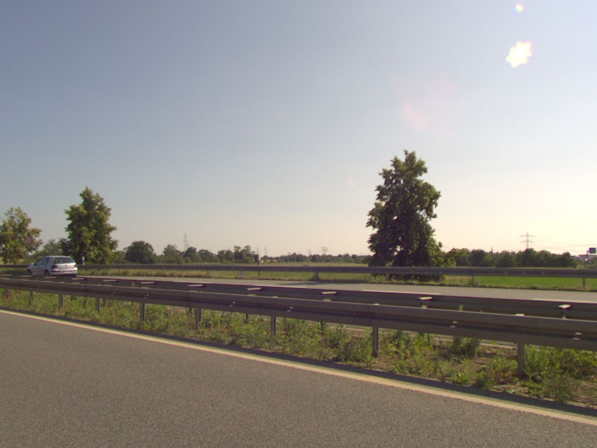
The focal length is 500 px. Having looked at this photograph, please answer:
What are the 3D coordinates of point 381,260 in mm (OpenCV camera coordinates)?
(4414, 1907, 26715)

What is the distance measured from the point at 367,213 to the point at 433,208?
354 cm

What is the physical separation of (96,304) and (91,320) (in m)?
1.29

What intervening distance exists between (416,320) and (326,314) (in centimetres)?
140

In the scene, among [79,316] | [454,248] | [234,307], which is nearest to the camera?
[234,307]

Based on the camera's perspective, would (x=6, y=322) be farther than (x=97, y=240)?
No

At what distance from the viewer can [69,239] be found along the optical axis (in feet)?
139

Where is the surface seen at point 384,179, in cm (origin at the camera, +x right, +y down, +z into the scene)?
(458, -231, 2704)

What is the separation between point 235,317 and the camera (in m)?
10.1

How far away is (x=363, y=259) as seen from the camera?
90.6ft

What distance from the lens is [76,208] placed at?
42654mm

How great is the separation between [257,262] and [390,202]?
7.97 meters

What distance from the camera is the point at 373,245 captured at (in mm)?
27304

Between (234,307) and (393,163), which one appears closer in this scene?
(234,307)

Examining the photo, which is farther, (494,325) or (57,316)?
(57,316)

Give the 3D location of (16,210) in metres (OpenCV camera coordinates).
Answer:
(-30.98, -1.50, 54.17)

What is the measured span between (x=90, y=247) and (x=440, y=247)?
31.2m

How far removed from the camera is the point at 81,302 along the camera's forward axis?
558 inches

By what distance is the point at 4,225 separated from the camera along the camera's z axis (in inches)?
2019

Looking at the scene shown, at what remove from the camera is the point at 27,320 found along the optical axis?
1085 cm

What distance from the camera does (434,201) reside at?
26.7 metres

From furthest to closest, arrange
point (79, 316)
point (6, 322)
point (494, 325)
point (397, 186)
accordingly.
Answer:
1. point (397, 186)
2. point (79, 316)
3. point (6, 322)
4. point (494, 325)

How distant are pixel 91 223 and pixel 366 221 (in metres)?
27.7
